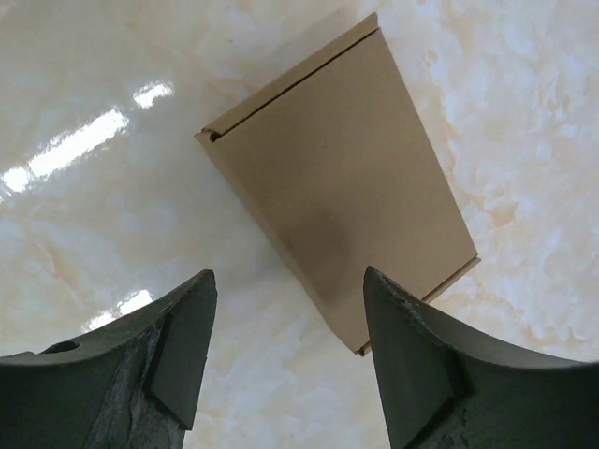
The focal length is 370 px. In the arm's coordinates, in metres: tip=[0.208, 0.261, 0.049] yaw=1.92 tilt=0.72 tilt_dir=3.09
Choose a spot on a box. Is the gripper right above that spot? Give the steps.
Box: at (325, 153)
Where the gripper would land: (267, 252)
Error right in the picture ≈ 0.017 m
Error up in the picture ≈ 0.048 m
Picture right, in the arm's axes = (cos(yaw), sin(yaw)) = (cos(1.92), sin(1.92)) = (-0.342, 0.940)
Picture up, in the arm's axes = (-sin(yaw), cos(yaw)) = (-0.940, -0.342)
Move = error right * picture right + error up * picture up = 0.017 * (-0.342, 0.940) + 0.048 * (-0.940, -0.342) = (-0.051, 0.000) m
Target = tip + move = (0.208, 0.261) + (-0.051, 0.000) = (0.157, 0.261) m
Distance to move = sqrt((-0.051)^2 + 0.000^2) = 0.051 m
Lined up (within 0.02 m)? 0.051 >= 0.02, so no
